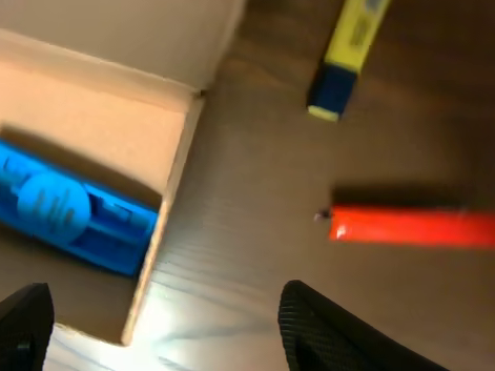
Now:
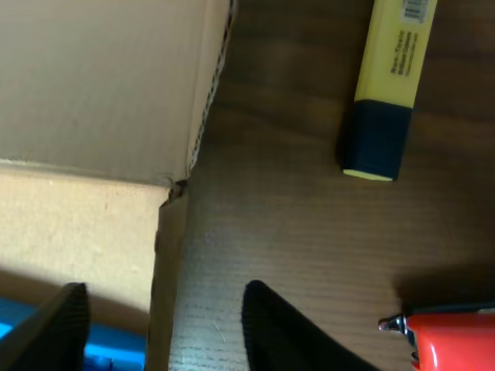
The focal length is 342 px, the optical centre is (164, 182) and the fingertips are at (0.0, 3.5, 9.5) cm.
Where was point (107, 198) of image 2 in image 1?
[144, 112]
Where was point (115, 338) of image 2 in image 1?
[136, 203]
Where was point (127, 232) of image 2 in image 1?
[154, 139]
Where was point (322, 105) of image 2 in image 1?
[302, 64]
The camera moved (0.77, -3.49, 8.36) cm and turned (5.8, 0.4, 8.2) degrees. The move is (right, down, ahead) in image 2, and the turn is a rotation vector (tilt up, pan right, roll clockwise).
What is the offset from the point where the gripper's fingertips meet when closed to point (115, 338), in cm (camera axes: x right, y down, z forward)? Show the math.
Match in image 1: (136, 203)
Lens distortion: small
Without the rotation = (136, 203) rotated by (-5.8, -0.4, -8.2) degrees = (139, 242)
Disparity in y = 242 − 338 = -96 px
Pixels from centre = 242 − 182 = 60 px
Depth = (focal length × move down − pixels from centre × move ahead) / disparity = (342 × (-3.49) − 60 × 8.36) / (-96) = (-1193.58 − 501.6) / (-96) = -1695.18 / (-96) = 17.7 cm
Right of the camera = (x − centre x) × depth / focal length = (115 − 164) × 17.7 / 342 = -2.5 cm
Down from the camera = (y − centre y) × depth / focal length = (338 − 182) × 17.7 / 342 = 8.1 cm
From the fingertips = (right, down, depth) − fingertips = (-2.5, 8.1, 17.7) − (0.0, 3.5, 9.5) = (-2.5, 4.6, 8.2) cm
Between the fingers? no
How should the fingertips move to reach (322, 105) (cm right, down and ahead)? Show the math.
Match in image 1: (302, 64)
Lens distortion: small
Without the rotation = (302, 64) rotated by (-5.8, -0.4, -8.2) degrees = (280, 84)
Disparity in x = 280 − 322 = -42 px
Pixels from centre = 280 − 164 = 116 px
Depth = (focal length × move right − pixels from centre × move ahead) / disparity = (342 × 0.77 − 116 × 8.36) / (-42) = (263.34 − 969.76) / (-42) = -706.42 / (-42) = 16.8 cm
Right of the camera = (x − centre x) × depth / focal length = (322 − 164) × 16.8 / 342 = 7.8 cm
Down from the camera = (y − centre y) × depth / focal length = (105 − 182) × 16.8 / 342 = -3.8 cm
From the fingertips = (right, down, depth) − fingertips = (7.8, -3.8, 16.8) − (0.0, 3.5, 9.5) = (7.8, -7.3, 7.3) cm
Between the fingers? no
